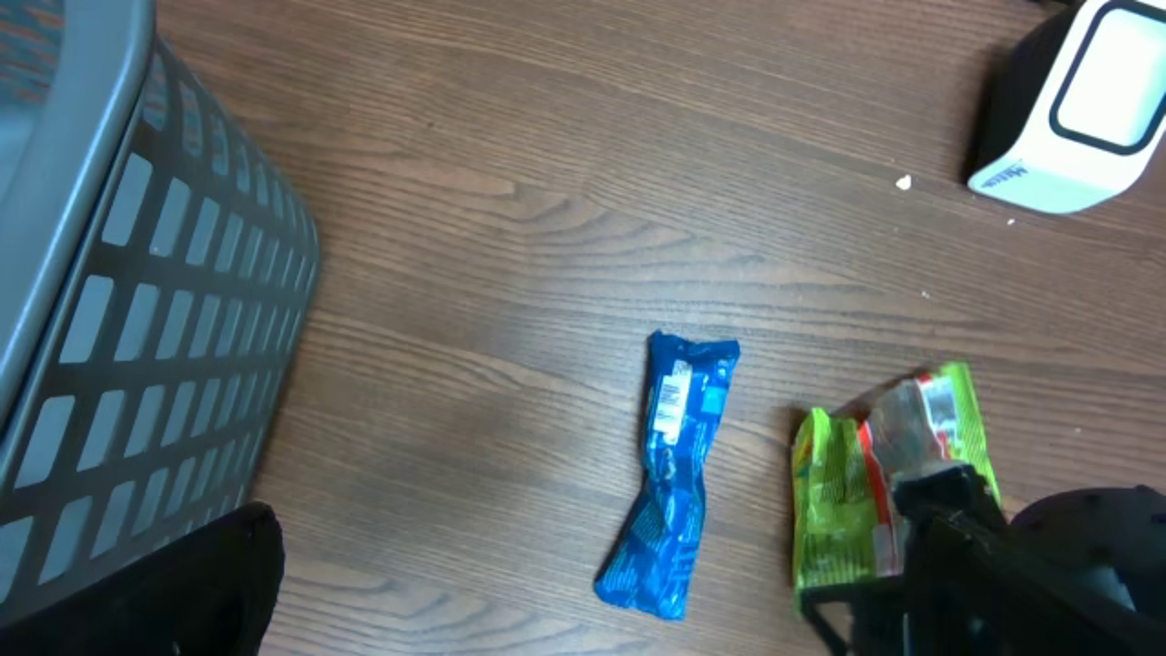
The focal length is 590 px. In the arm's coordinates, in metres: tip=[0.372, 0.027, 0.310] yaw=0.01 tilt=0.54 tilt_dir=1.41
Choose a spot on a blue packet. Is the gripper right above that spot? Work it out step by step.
Blue packet: pixel (645, 574)
Going straight down, the gripper lands at: (536, 410)
Error right in the picture ≈ 0.072 m
Error up in the picture ≈ -0.104 m
Picture right, in the arm's axes = (cos(yaw), sin(yaw)) = (cos(0.01), sin(0.01)) = (1.000, 0.010)
Picture up, in the arm's axes = (-sin(yaw), cos(yaw)) = (-0.010, 1.000)
Move = error right * picture right + error up * picture up = 0.072 * (1.000, 0.010) + (-0.104) * (-0.010, 1.000) = (0.073, -0.103) m
Target = tip + move = (0.372, 0.027) + (0.073, -0.103) = (0.445, -0.076) m
Distance to move = sqrt(0.073^2 + (-0.103)^2) = 0.126 m
Lined up (within 0.02 m)? 0.126 >= 0.02, so no
